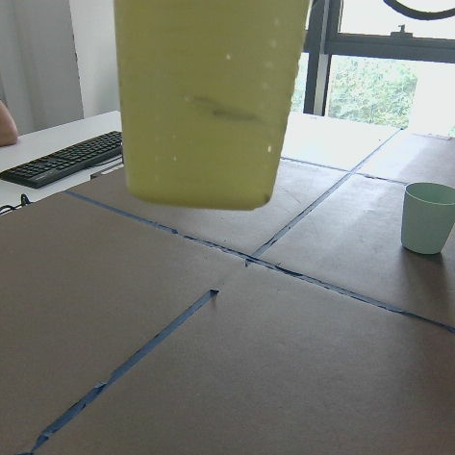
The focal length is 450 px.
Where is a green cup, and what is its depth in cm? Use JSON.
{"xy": [431, 207], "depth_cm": 58.5}
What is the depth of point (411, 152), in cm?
103.0
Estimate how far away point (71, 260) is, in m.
0.61
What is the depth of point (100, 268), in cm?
59.2
